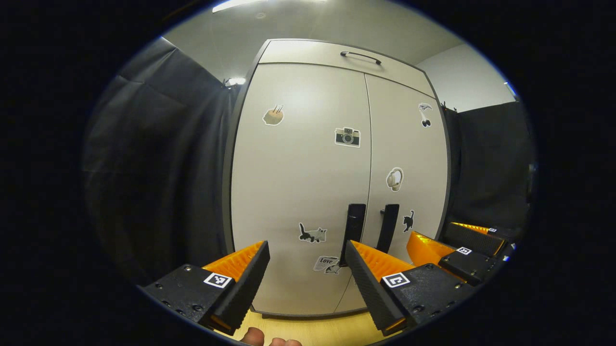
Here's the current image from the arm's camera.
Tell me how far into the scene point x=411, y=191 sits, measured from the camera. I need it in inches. 10
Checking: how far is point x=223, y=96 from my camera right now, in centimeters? 73
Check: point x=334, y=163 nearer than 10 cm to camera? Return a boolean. false
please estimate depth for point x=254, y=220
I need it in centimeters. 24
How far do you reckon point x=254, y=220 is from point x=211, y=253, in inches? 25
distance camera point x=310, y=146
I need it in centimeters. 25
